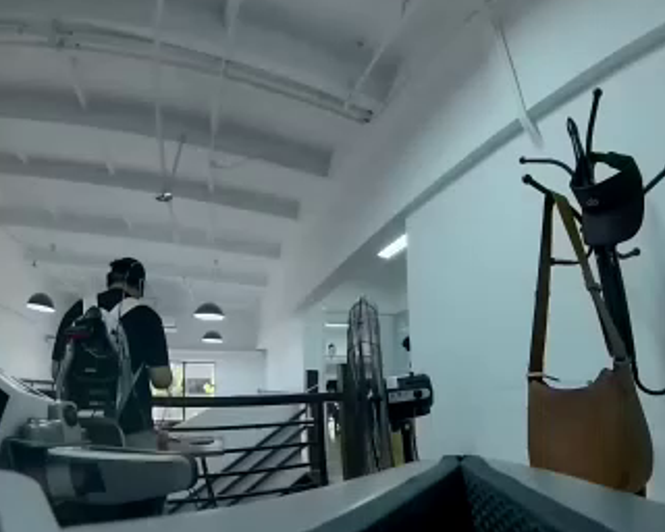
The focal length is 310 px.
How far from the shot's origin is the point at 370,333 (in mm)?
1100

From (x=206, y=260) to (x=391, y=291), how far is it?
11.549 feet

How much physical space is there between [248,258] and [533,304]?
199.85 inches

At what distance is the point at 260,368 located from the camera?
592.3 centimetres

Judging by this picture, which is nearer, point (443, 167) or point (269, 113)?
point (443, 167)

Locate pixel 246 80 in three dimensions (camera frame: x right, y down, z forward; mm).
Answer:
(-779, -1490, 2557)

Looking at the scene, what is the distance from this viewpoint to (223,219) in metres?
4.83

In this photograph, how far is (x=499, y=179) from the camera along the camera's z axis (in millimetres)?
1258

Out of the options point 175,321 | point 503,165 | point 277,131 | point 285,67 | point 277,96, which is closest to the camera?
point 503,165

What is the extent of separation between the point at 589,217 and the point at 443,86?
167.1 centimetres

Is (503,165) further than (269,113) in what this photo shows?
No

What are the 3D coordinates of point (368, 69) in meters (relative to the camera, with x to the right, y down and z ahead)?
(0.179, -1.470, 2.234)

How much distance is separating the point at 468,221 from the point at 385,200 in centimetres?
89.7

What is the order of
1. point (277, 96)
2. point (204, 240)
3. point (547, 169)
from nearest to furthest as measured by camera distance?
point (547, 169) < point (277, 96) < point (204, 240)

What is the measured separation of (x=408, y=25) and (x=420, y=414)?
2468 millimetres

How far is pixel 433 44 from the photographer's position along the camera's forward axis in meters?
2.00

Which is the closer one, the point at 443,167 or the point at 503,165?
the point at 503,165

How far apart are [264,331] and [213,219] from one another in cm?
220.0

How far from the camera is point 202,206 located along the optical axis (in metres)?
4.46

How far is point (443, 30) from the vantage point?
74.46 inches

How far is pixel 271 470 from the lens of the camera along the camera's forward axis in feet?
9.67

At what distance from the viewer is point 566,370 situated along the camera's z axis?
2.559 feet

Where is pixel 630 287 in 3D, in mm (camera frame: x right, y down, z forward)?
(836, 45, 625)
